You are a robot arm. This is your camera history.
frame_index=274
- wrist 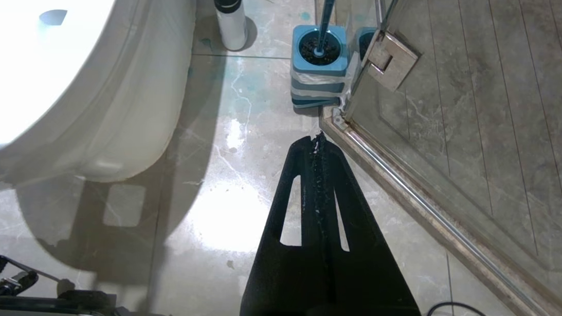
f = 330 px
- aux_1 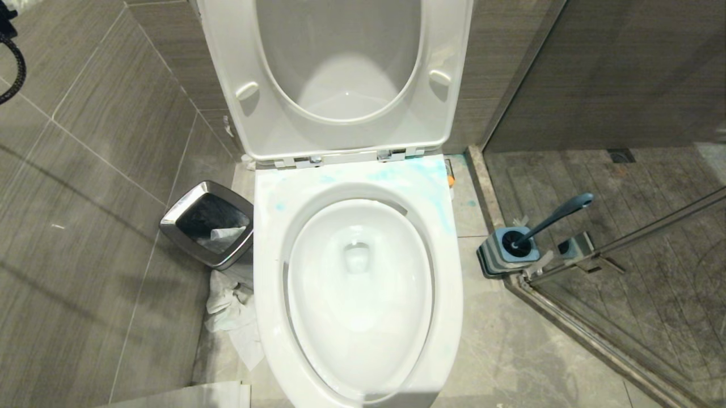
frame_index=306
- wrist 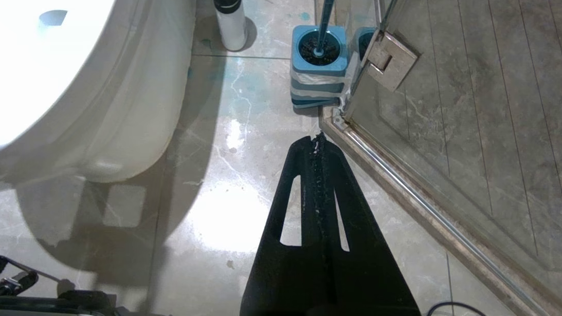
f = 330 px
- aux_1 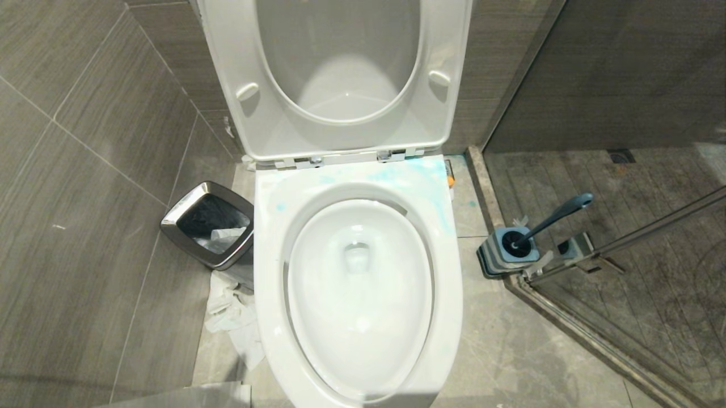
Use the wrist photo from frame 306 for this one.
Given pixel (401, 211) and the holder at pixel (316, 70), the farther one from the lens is pixel (401, 211).
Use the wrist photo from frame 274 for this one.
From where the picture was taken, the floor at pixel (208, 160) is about 699 millimeters away.
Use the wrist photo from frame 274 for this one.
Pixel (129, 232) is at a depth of 654 millimeters.
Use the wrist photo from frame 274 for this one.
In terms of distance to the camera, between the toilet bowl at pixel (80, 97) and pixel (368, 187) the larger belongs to pixel (368, 187).
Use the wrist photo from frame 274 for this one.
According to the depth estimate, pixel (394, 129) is 552 millimeters from the camera.
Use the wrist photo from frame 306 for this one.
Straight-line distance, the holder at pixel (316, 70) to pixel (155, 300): 512 millimeters.
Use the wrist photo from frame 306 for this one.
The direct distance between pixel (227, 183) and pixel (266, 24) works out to 403 millimeters.
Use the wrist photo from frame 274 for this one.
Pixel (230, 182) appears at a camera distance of 683 millimeters.
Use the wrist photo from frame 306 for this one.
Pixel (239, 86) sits 756 millimeters from the camera.
